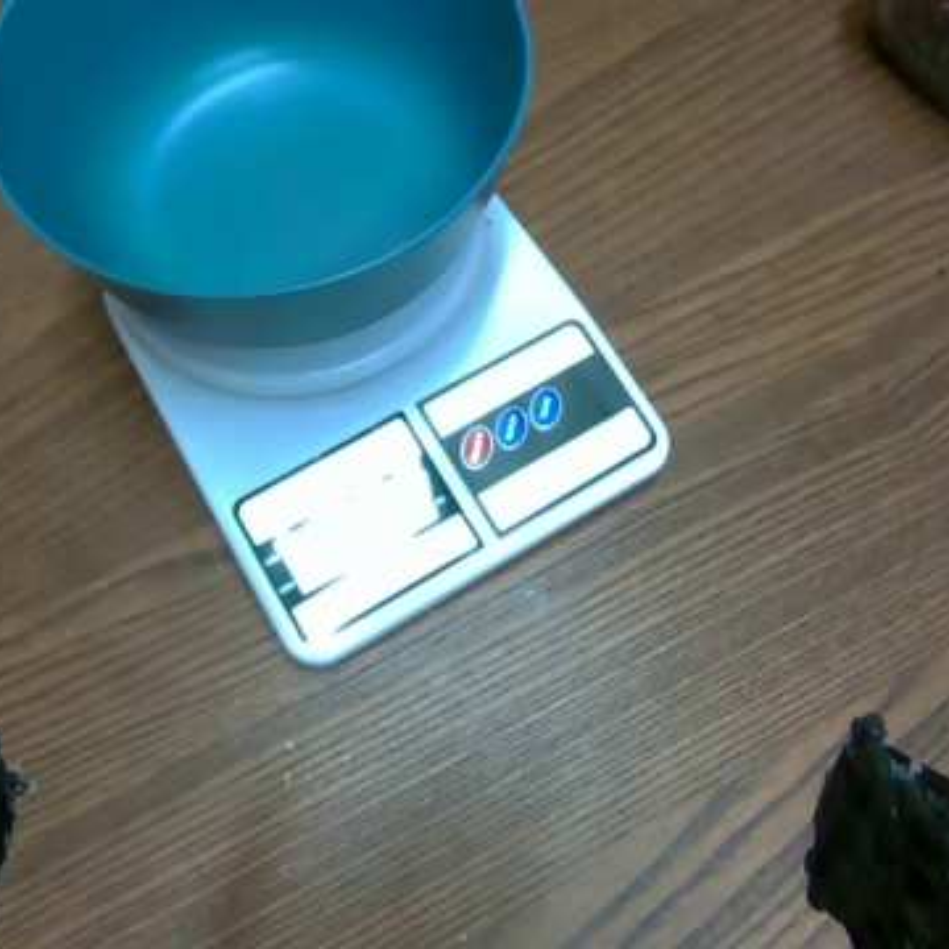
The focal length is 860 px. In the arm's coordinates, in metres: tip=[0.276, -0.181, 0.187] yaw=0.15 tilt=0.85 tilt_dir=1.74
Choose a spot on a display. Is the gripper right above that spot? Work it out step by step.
Display: at (349, 515)
Going straight down, the gripper lands at: (434, 815)
Error right in the picture ~ -0.029 m
Error up in the picture ~ 0.094 m
Picture right, in the arm's axes = (cos(yaw), sin(yaw)) = (cos(0.15), sin(0.15)) = (0.989, 0.149)
Picture up, in the arm's axes = (-sin(yaw), cos(yaw)) = (-0.149, 0.989)
Move = error right * picture right + error up * picture up = -0.029 * (0.989, 0.149) + 0.094 * (-0.149, 0.989) = (-0.043, 0.089) m
New position = tip + move = (0.276, -0.181) + (-0.043, 0.089) = (0.233, -0.092) m
Distance to move = sqrt((-0.043)**2 + 0.089**2) = 0.099 m
Lined up (within 0.02 m)? 0.099 >= 0.02, so no
